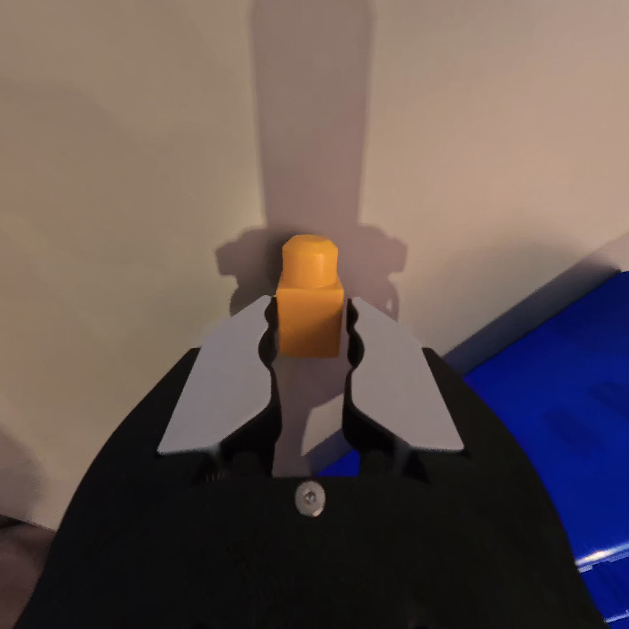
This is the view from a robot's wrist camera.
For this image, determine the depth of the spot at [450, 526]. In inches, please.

1.8 in.

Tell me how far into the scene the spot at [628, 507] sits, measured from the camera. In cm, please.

9.2 cm.

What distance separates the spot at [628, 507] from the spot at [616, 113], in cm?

16.3 cm.

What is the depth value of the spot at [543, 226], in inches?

5.6 in.

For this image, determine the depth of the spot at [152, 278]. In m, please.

0.148 m.

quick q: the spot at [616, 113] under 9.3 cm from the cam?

No.

